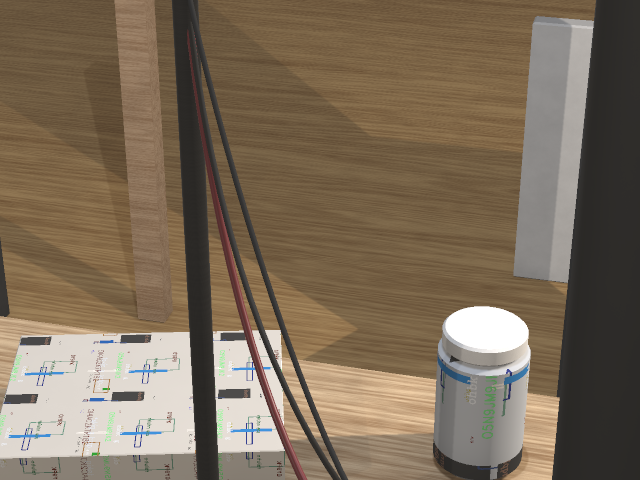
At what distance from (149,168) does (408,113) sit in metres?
1.346

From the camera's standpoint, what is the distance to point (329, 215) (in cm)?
345.7

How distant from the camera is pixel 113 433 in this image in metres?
1.030

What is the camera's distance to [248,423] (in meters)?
1.041

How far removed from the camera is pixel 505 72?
429.6cm

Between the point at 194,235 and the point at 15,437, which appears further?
the point at 15,437

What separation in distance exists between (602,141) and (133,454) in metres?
0.549

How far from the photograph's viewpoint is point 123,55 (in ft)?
8.949

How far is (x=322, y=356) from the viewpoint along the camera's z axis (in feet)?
9.511

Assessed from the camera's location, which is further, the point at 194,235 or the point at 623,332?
the point at 194,235

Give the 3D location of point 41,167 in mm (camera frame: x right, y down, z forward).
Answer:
(-744, -194, 3700)

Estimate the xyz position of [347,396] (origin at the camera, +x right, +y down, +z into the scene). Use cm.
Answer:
(2.3, 13.2, 116.7)

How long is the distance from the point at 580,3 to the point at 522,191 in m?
1.981

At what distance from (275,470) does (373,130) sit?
293.5 centimetres

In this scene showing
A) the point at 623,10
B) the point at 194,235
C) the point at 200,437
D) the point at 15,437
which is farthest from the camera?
the point at 15,437

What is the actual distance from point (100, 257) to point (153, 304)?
0.332 m

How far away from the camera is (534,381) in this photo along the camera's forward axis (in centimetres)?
281.8

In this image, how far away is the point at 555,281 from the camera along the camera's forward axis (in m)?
3.167

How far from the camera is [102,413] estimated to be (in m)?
1.052

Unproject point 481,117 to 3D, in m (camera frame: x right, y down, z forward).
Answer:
(0.465, -0.353, 3.991)

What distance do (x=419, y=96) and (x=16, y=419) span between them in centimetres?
317.7

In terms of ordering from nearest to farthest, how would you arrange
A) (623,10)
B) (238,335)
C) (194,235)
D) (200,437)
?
1. (623,10)
2. (194,235)
3. (200,437)
4. (238,335)
